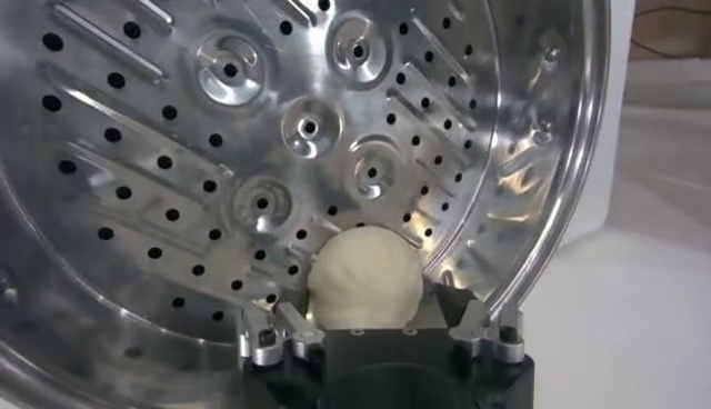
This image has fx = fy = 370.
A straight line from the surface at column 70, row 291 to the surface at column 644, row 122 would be 1318 mm long.
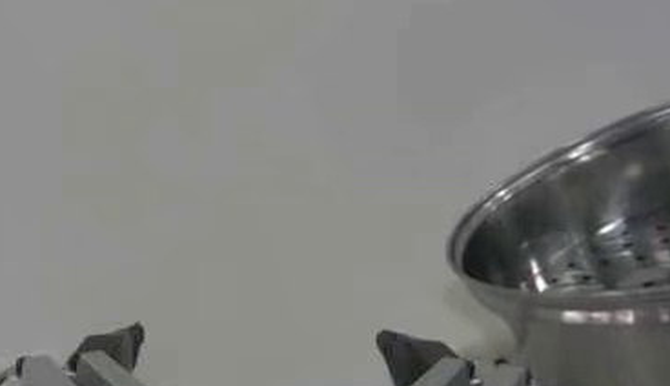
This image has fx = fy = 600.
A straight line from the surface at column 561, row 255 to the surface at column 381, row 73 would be 285 mm long.
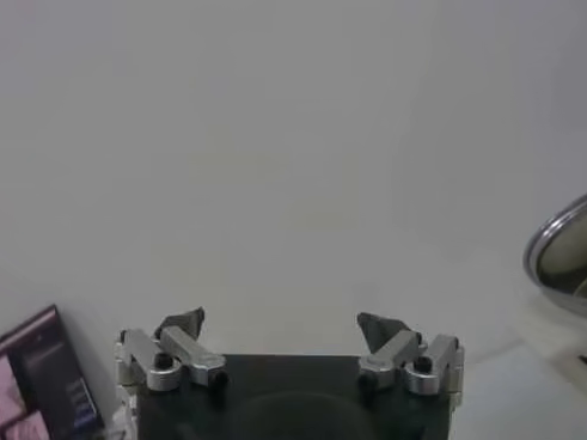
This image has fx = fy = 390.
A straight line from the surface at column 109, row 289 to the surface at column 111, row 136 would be 288 mm long.
